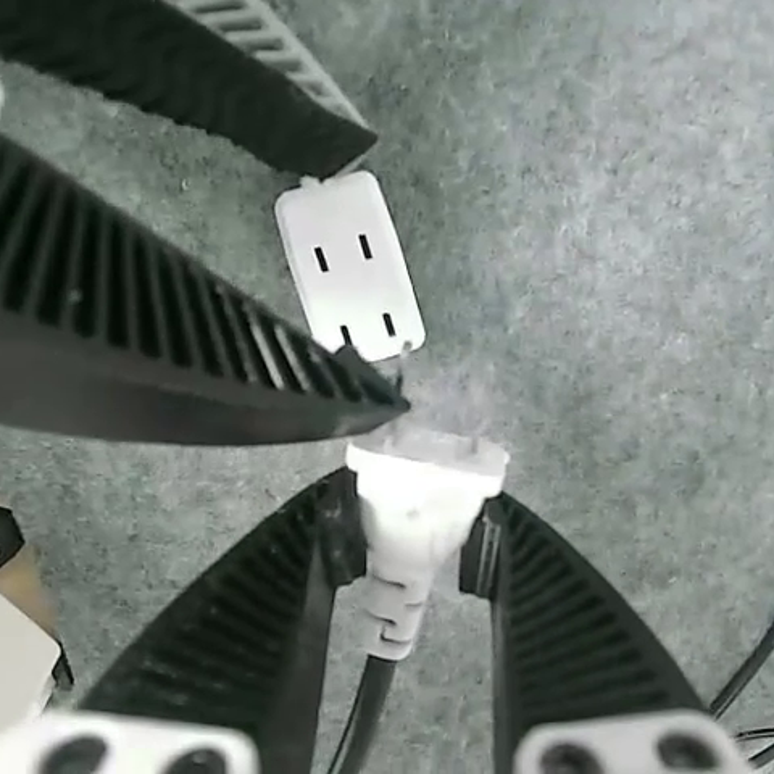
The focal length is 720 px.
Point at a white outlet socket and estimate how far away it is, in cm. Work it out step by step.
Position in the image: (350, 266)
Edge pixels: (295, 284), (402, 252)
Apparent size = √((402 − 295)² + (284 − 252)²) = 112 px
True size ≈ 3.0 cm
Distance = focal length × true size / apparent size = 720 × 3.0 / 112 = 19.3 cm
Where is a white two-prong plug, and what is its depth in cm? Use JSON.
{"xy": [408, 523], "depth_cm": 11.3}
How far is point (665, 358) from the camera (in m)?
0.236
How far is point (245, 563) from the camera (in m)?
0.099
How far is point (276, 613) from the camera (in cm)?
9.2
